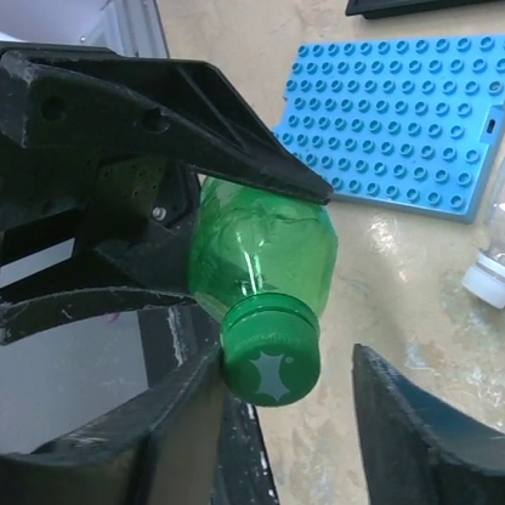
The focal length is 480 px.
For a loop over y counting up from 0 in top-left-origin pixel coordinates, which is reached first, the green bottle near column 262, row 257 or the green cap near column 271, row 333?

the green bottle

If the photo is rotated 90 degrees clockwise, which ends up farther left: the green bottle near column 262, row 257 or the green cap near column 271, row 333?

the green cap

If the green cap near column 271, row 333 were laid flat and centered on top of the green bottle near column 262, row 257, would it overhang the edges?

no

